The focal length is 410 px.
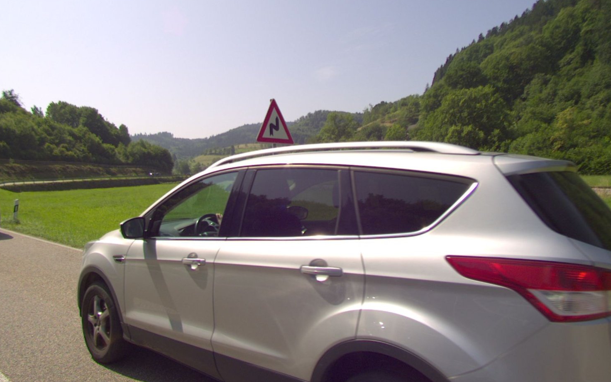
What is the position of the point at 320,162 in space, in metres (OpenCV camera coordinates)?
(0.08, -0.15, 2.26)

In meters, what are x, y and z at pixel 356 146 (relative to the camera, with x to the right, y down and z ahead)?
(0.27, -0.23, 2.15)

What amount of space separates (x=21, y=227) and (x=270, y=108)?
1182cm

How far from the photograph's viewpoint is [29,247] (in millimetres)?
9563

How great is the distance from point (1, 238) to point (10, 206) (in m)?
0.98

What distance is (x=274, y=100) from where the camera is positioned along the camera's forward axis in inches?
268

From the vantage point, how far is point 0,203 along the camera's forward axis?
10.3 m

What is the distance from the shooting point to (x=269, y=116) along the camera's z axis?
6.69 m

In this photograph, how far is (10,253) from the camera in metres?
8.72

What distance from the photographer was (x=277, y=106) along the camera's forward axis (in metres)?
6.86

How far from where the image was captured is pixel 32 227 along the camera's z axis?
47.8 ft

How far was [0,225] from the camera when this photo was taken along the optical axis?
10.2 meters

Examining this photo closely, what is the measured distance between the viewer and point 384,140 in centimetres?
208

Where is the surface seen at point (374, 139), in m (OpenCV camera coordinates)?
(0.35, -0.26, 2.12)
